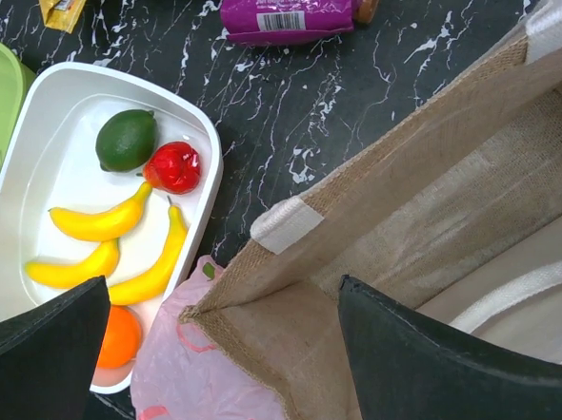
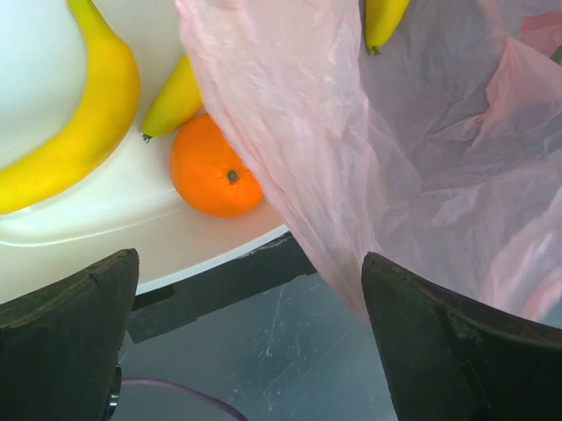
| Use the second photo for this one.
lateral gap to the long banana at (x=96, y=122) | left by 10 cm |
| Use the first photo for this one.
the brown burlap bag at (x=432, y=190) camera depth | 43 cm |
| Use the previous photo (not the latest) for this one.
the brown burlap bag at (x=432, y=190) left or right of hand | right |
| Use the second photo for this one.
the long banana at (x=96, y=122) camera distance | 24 cm |
